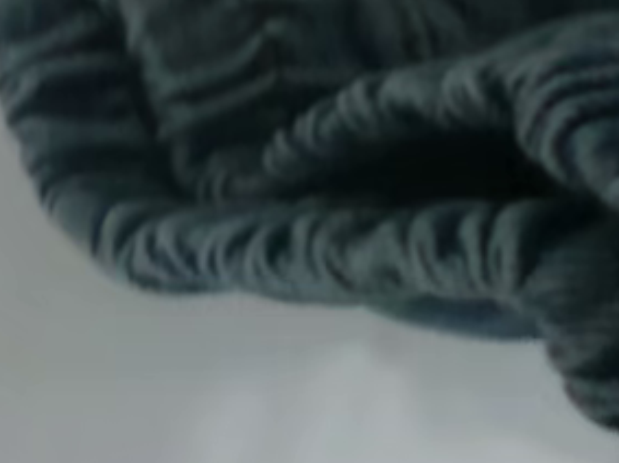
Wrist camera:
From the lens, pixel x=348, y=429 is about 25 cm away.
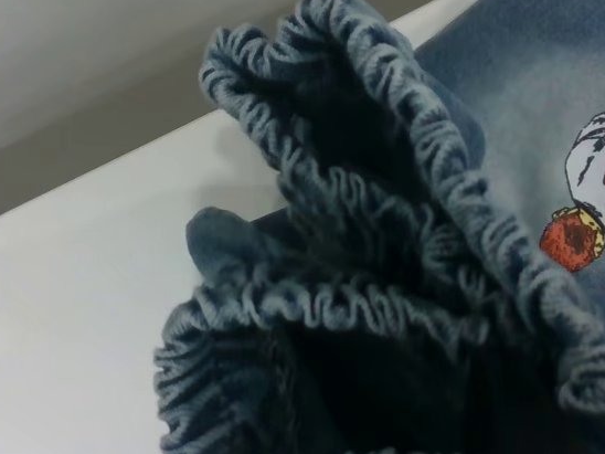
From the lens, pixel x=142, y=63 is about 36 cm away.
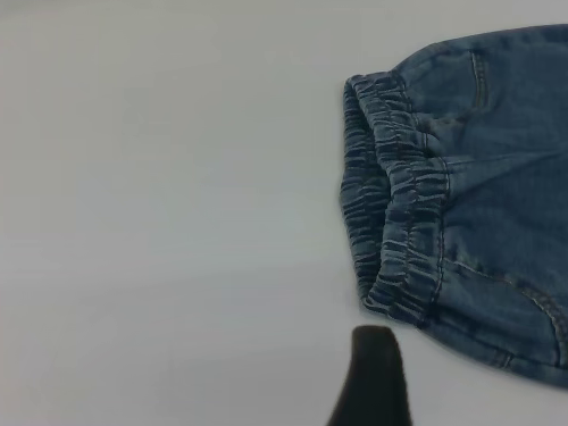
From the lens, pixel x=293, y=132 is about 59 cm away.
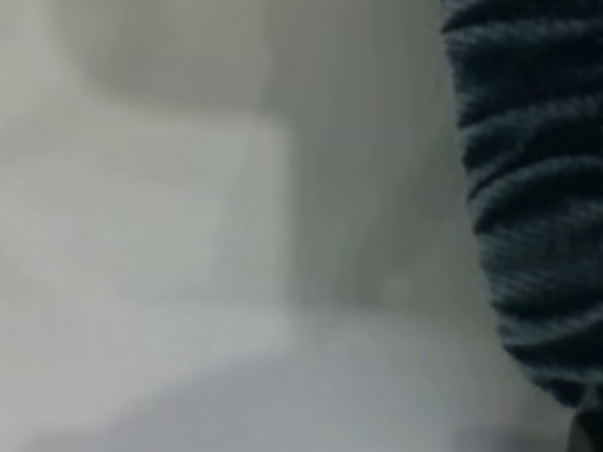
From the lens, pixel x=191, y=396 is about 15 cm away.
